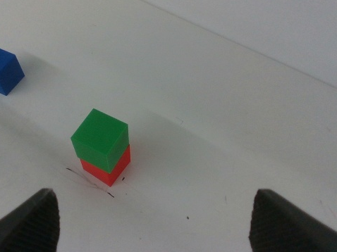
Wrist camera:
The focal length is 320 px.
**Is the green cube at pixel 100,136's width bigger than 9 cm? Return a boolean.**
false

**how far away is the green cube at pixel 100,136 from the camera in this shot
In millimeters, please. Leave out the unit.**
381

